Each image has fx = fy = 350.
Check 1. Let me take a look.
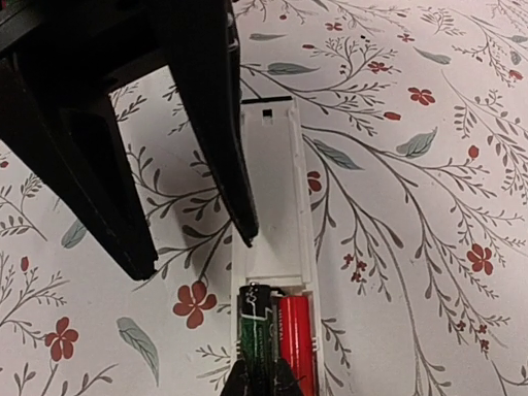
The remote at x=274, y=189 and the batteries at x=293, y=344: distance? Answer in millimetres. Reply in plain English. Estimated: 60 mm.
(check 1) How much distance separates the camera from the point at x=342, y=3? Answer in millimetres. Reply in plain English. I'd estimate 261 mm.
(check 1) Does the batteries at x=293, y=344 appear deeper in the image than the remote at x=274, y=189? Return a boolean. false
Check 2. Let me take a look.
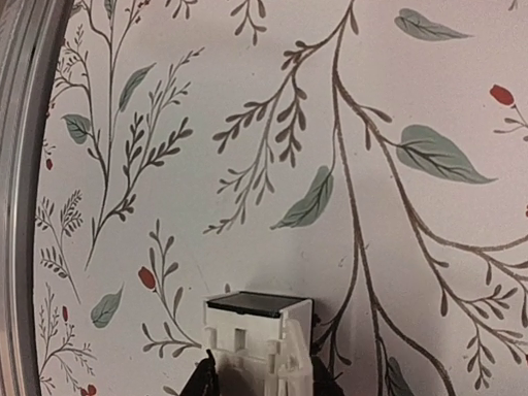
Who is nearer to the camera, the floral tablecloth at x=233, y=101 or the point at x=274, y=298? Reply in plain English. The point at x=274, y=298, I think.
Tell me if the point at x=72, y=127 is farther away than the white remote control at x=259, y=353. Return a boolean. true
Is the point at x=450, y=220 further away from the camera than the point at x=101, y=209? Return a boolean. false
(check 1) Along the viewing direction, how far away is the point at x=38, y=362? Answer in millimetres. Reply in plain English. Looks like 121 mm.
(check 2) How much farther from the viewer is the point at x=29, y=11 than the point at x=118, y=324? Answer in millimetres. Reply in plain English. That's about 90 mm.
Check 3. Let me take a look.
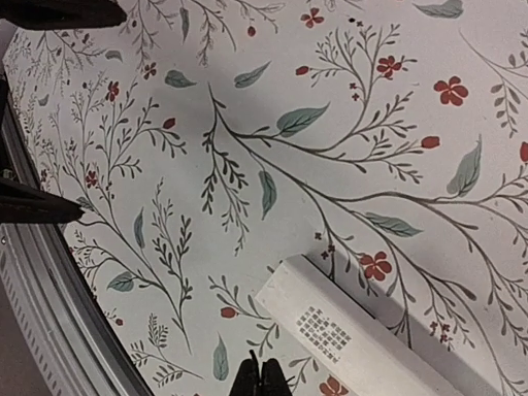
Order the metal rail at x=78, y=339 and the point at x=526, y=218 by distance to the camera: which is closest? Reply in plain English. Should be the point at x=526, y=218.
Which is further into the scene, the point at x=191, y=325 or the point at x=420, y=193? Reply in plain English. Probably the point at x=191, y=325.
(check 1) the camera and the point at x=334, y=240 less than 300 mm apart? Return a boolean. true
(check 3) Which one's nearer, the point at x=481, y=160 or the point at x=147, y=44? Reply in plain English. The point at x=481, y=160 is closer.
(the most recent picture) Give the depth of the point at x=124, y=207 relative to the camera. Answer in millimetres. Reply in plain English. 250 mm.
